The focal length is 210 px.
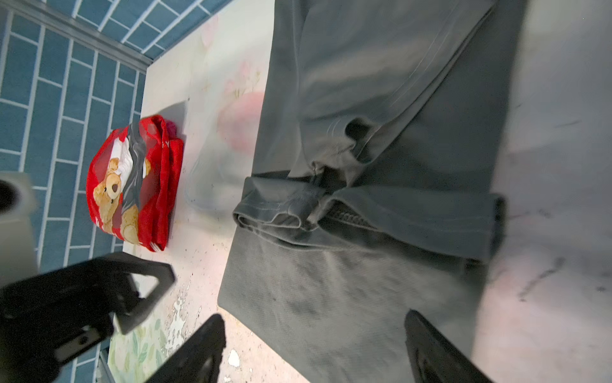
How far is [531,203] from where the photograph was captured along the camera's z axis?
4.70 inches

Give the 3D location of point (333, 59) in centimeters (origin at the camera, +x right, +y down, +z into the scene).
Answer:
(2.2, -12.4, 20.4)

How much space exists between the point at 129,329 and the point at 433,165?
0.831 feet

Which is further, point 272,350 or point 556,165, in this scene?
point 272,350

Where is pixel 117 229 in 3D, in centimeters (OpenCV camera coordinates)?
(-35.6, 5.3, 39.4)

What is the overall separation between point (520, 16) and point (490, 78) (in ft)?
0.116

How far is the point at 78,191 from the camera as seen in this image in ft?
1.682

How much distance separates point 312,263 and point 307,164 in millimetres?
84

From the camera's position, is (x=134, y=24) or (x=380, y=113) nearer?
(x=380, y=113)

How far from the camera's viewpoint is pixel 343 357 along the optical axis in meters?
0.172

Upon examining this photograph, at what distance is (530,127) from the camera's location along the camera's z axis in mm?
122

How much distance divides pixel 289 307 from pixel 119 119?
66.1 cm

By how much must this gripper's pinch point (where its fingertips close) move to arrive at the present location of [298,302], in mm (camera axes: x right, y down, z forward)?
(-10, 41, 108)

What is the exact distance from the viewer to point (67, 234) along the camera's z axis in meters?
0.503

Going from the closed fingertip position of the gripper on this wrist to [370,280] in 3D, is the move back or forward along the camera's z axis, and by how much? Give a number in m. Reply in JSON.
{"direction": "forward", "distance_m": 0.071}

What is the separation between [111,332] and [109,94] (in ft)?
2.024

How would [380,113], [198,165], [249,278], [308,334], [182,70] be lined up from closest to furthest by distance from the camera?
[380,113] → [308,334] → [249,278] → [198,165] → [182,70]

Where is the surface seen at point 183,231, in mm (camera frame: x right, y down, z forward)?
(-211, 52, 356)

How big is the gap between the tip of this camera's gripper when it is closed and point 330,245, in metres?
0.071

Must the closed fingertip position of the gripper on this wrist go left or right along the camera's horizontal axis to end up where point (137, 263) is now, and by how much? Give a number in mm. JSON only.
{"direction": "left", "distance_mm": 134}

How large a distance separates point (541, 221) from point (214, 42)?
45.0 centimetres

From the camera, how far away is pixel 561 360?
10.7cm

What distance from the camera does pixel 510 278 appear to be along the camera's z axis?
121 millimetres

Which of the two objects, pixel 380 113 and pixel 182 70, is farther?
pixel 182 70

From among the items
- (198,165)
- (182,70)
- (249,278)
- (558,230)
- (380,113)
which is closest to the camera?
(558,230)

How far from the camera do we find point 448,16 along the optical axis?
0.150 meters

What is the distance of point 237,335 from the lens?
25.2cm
